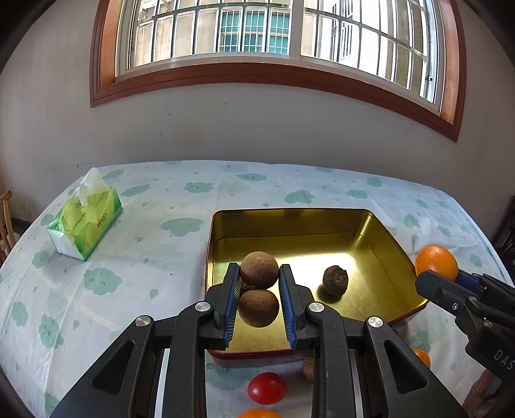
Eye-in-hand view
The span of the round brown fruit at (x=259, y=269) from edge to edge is 2.3 cm.
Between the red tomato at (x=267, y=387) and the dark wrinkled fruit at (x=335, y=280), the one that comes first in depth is the red tomato.
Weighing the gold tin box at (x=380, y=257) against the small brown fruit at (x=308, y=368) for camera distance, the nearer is the small brown fruit.
